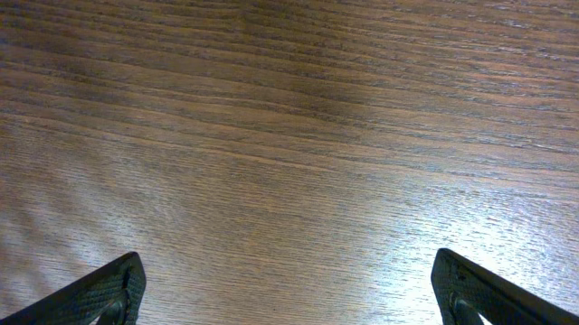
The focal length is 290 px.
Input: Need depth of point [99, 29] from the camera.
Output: 119 mm
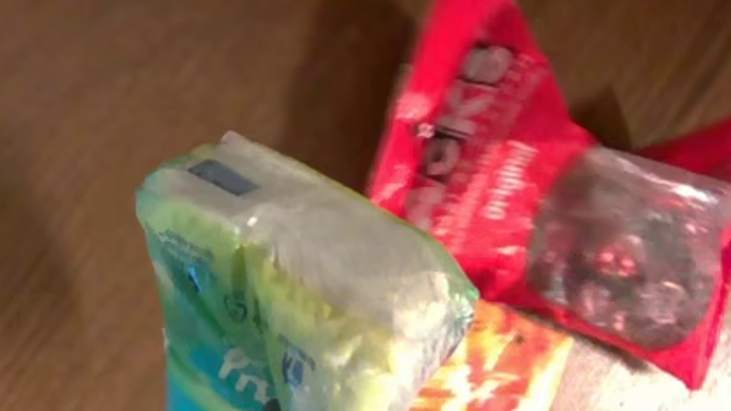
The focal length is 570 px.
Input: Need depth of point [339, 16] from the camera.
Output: 246 mm
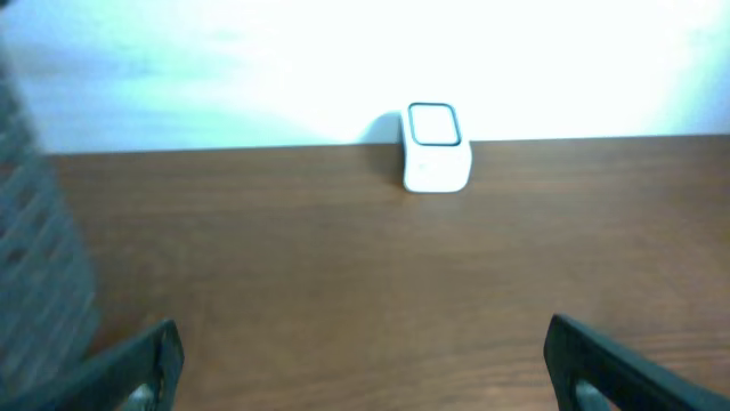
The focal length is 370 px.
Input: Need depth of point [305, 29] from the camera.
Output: 499 mm
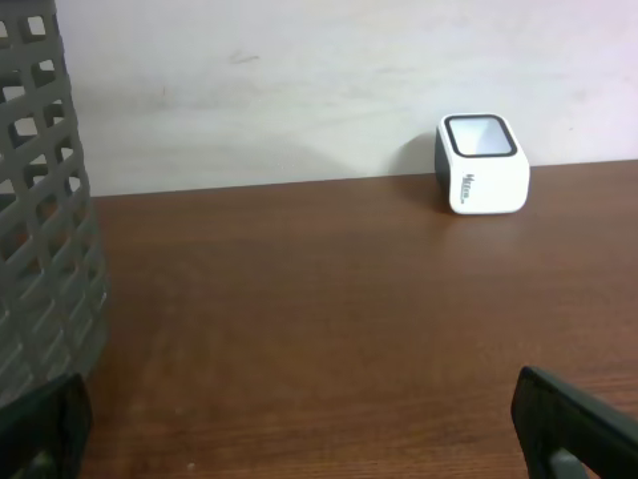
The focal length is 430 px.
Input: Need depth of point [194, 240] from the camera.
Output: 498 mm
